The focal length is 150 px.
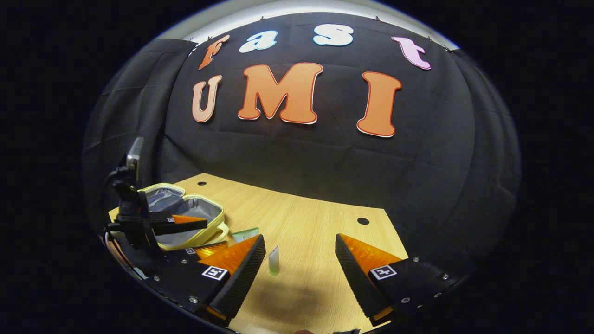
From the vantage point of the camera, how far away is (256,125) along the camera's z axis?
24.11 inches

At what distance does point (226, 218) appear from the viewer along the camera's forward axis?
483 millimetres

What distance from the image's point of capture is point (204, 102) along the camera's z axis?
0.64 m

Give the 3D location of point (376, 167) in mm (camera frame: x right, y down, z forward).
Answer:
(317, -17, 554)

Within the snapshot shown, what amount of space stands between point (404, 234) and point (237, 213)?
0.88 m

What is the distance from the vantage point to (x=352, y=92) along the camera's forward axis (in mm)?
464

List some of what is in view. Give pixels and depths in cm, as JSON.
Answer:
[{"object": "small tube", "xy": [274, 260], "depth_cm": 25.6}, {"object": "table", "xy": [315, 222], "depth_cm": 52.2}, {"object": "suitcase", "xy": [202, 209], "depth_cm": 46.8}]

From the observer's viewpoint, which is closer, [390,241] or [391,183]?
[390,241]

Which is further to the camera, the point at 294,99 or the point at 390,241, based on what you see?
the point at 294,99

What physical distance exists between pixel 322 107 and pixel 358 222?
0.53 metres

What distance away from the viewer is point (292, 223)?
511 millimetres

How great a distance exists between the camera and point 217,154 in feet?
2.40

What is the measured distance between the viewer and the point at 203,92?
0.62 meters

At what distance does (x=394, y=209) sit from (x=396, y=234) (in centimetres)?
19.9

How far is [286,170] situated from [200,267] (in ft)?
2.02

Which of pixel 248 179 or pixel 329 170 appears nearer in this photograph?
pixel 329 170

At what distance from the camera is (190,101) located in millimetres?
657

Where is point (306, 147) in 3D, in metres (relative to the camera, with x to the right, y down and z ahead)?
(0.031, -0.110, 0.597)
